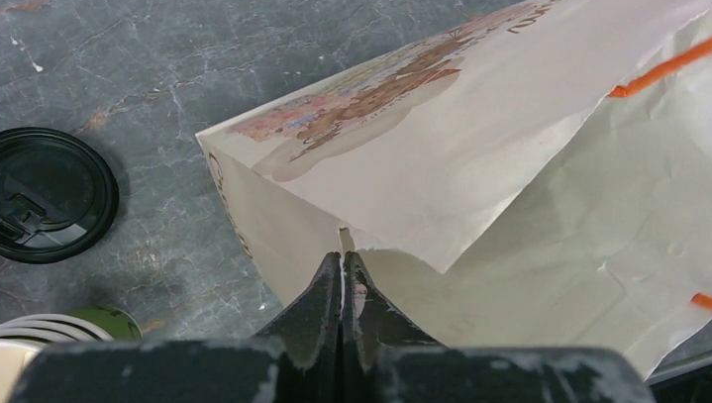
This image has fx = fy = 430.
1. Depth reading at the spot at pixel (149, 293)?
34 cm.
2. Say which is more distant from the camera: the spot at pixel (59, 102) or the spot at pixel (347, 22).
The spot at pixel (347, 22).
3. Report the depth difference of the spot at pixel (223, 285) with respect to the spot at pixel (632, 390).
32 cm.
